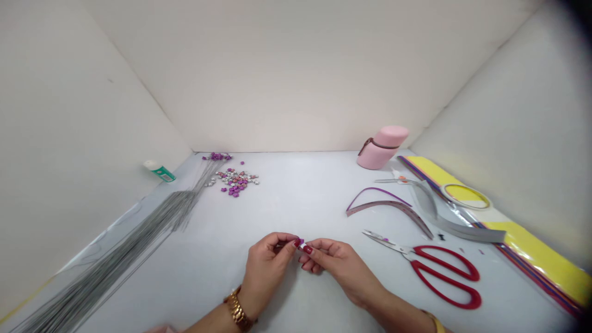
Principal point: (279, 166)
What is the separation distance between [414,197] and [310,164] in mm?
288

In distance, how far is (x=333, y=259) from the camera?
21.5 cm

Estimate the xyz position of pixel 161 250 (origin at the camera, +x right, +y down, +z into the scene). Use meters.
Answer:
(-0.230, 0.219, 0.282)

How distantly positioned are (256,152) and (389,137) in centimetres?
40.9

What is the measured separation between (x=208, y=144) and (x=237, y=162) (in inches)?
6.64

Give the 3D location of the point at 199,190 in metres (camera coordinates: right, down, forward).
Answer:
(-0.215, 0.086, 0.390)

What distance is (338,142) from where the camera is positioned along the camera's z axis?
565 mm

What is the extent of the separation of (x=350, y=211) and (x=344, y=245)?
0.121 m

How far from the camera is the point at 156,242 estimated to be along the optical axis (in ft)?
0.960

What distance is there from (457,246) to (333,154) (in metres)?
0.395

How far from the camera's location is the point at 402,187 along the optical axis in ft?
1.294

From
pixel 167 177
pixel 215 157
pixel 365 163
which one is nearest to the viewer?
pixel 167 177

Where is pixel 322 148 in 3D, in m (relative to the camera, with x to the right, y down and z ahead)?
(0.170, -0.097, 0.562)

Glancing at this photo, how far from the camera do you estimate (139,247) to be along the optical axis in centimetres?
28.3

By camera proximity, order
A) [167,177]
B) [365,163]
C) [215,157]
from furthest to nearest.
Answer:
[215,157] → [365,163] → [167,177]

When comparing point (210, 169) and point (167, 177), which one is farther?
point (210, 169)

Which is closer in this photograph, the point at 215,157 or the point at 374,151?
the point at 374,151

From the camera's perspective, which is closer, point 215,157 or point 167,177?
point 167,177

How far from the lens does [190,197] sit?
1.219ft

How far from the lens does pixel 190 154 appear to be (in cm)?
52.8

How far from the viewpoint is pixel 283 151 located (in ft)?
1.818

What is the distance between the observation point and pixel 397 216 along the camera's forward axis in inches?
12.93

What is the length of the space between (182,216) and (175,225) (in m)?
0.026
